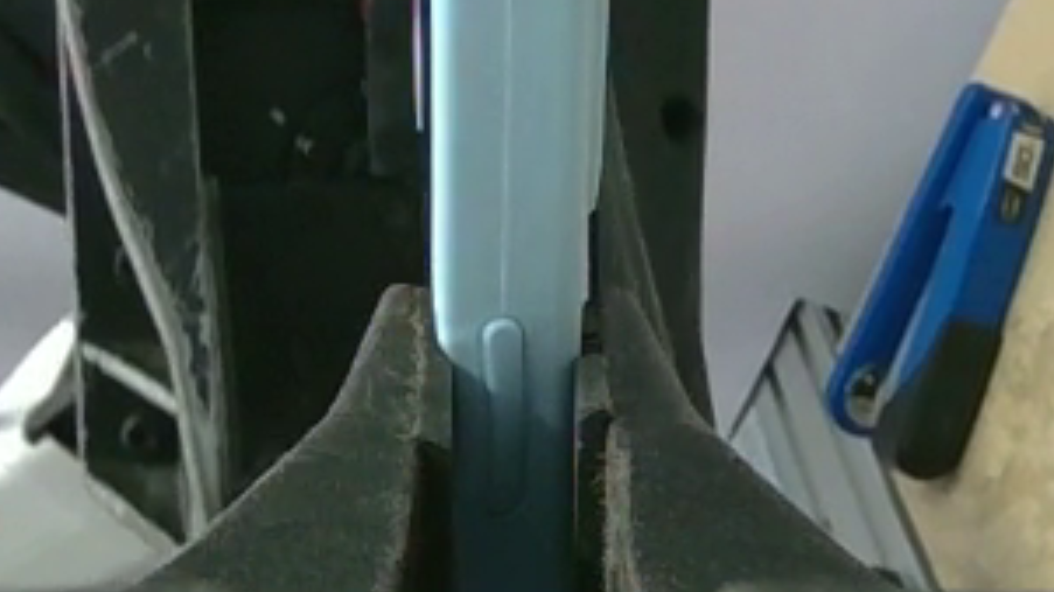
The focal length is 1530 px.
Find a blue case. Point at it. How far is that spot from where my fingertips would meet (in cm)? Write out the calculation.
Where the fingertips would meet: pixel (519, 321), depth ≈ 15.0 cm
Blue case: pixel (509, 106), depth ≈ 11.1 cm
Ahead = object depth − fingertip depth = 11.1 − 15.0 = -3.9 cm
Right of the fingertips ≈ 0.0 cm
Down from the fingertips ≈ -1.9 cm
Straight-line distance = √(ahead² + right² + down²) = √((-3.9)² + 0.0² + (-1.9)²) = 4.3 cm
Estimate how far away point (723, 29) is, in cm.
69.6
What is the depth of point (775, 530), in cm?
8.8
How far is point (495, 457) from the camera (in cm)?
9.9
